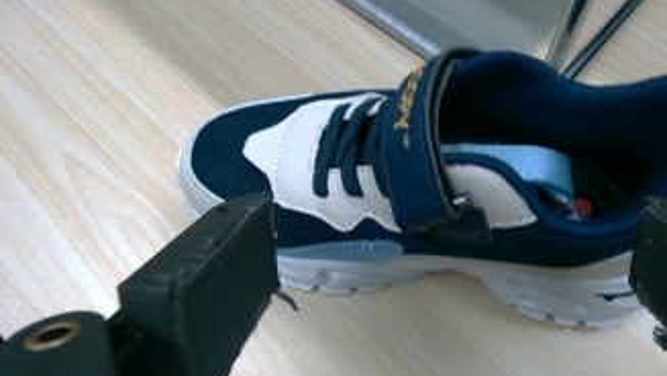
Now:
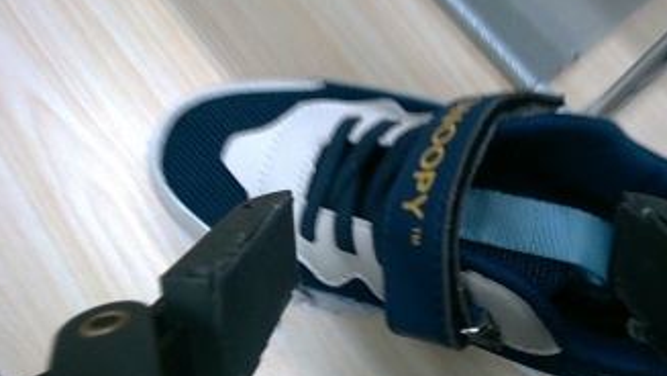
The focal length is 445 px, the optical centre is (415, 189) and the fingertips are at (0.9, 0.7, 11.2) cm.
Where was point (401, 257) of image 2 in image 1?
[398, 165]
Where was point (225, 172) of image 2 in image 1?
[246, 164]
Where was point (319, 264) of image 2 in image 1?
[332, 214]
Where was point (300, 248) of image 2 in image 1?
[316, 205]
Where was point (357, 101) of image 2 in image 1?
[346, 96]
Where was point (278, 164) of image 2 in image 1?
[289, 150]
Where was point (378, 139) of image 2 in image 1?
[367, 112]
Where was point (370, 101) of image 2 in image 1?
[355, 95]
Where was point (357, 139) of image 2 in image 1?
[351, 116]
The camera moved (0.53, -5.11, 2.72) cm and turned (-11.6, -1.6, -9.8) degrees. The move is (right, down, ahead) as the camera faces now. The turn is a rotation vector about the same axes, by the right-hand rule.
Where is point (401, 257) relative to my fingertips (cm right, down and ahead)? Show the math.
Match in image 1: (398, 165)
Lens distortion: small
With the camera's turn undone = (398, 165) rotated by (11.6, 1.6, 9.8) degrees = (422, 71)
Shift in y = 71 - 257 = -186 px
Pixels from centre = 71 - 189 = -118 px
Depth = (focal length * move down - pixels from centre * move ahead) / shift = (445 * (-5.11) - (-118) * 2.72) / (-186) = (-2273.95 - (-320.96)) / (-186) = -1952.99 / (-186) = 10.5 cm
Right of the camera = (x - centre x) * depth / focal length = (401 - 415) * 10.5 / 445 = -0.3 cm
Down from the camera = (y - centre y) * depth / focal length = (257 - 189) * 10.5 / 445 = 1.6 cm
From the fingertips = (right, down, depth) - fingertips = (-0.3, 1.6, 10.5) - (0.9, 0.7, 11.2) = (-1.2, 0.9, -0.7) cm
Would closing now pinch that exact spot? yes
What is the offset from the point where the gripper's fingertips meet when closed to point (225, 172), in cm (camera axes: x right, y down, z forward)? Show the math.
Match in image 1: (246, 164)
Lens distortion: small
With the camera's turn undone = (246, 164) rotated by (11.6, 1.6, 9.8) degrees = (268, 44)
Shift in y = 44 - 172 = -128 px
Pixels from centre = 44 - 189 = -145 px
Depth = (focal length * move down - pixels from centre * move ahead) / shift = (445 * (-5.11) - (-145) * 2.72) / (-128) = (-2273.95 - (-394.4)) / (-128) = -1879.55 / (-128) = 14.7 cm
Right of the camera = (x - centre x) * depth / focal length = (225 - 415) * 14.7 / 445 = -6.3 cm
Down from the camera = (y - centre y) * depth / focal length = (172 - 189) * 14.7 / 445 = -0.6 cm
From the fingertips = (right, down, depth) - fingertips = (-6.3, -0.6, 14.7) - (0.9, 0.7, 11.2) = (-7.2, -1.3, 3.5) cm
Would closing now pinch that exact spot? no
